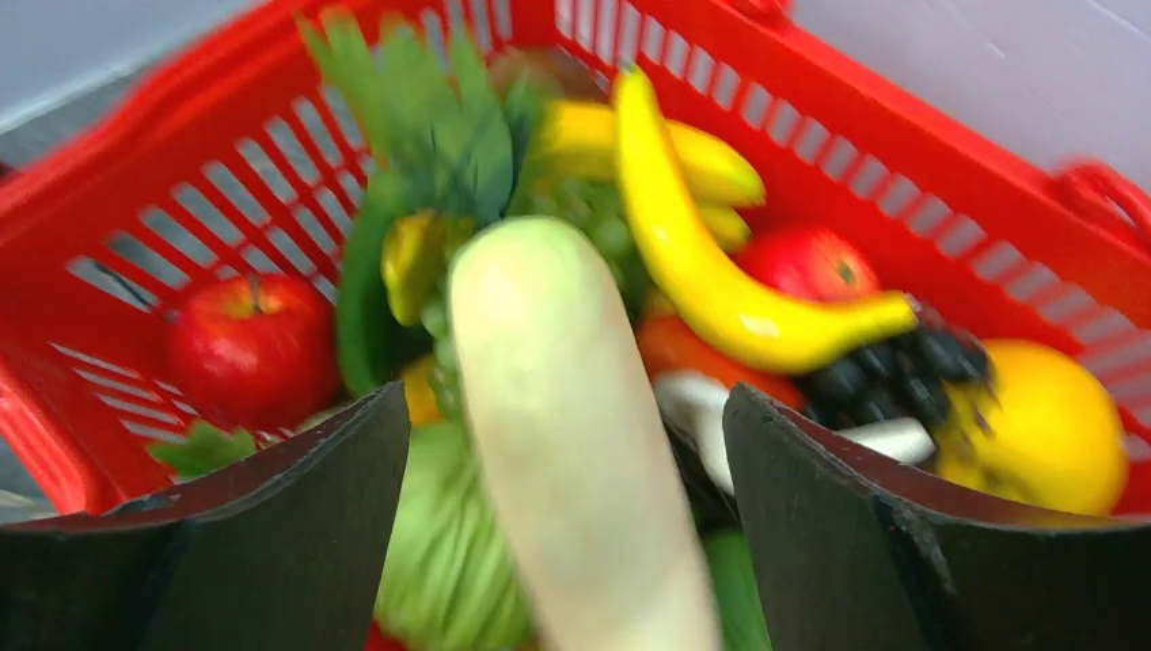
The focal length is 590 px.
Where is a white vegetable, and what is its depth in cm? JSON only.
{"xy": [581, 478], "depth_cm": 18.7}
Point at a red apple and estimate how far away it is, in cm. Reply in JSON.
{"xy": [253, 326], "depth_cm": 26.1}
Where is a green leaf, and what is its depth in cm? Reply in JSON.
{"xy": [209, 450], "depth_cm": 22.2}
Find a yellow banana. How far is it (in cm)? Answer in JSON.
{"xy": [785, 335], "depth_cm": 24.0}
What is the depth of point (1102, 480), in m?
0.232
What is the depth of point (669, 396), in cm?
23.1
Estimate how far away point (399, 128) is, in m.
0.224
